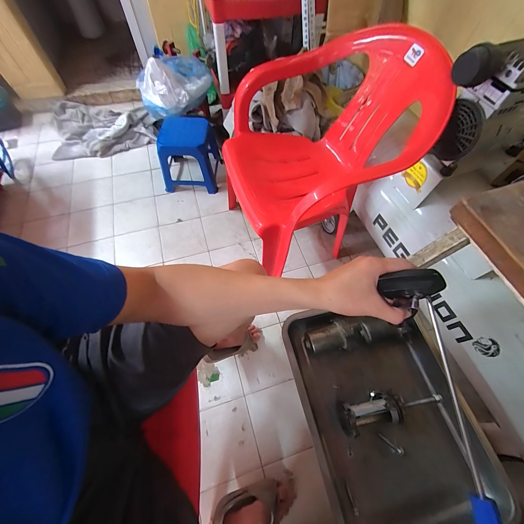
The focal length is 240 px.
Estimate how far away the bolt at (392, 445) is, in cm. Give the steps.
Opposite edges: (377, 435), (405, 453)
True span: about 6.1 cm
Apparent span = sqrt((405 - 377)^2 + (453 - 435)^2) = 33 px
Distance = focal length * true span / apparent span = 240 * 6.1 / 33 = 44.4 cm
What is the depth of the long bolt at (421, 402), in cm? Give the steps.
Opposite edges: (403, 403), (442, 398)
True span: about 7.4 cm
Apparent span = sqrt((442 - 403)^2 + (403 - 398)^2) = 39 px
Distance = focal length * true span / apparent span = 240 * 7.4 / 39 = 45.5 cm
